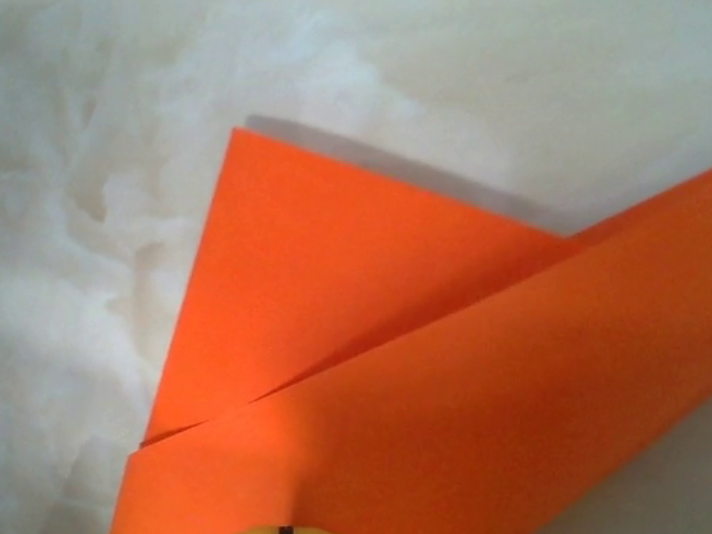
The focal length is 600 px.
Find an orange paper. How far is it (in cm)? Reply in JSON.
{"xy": [408, 370], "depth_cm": 8.2}
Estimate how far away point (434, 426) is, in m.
0.080
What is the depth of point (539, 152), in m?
0.073
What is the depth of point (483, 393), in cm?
7.6
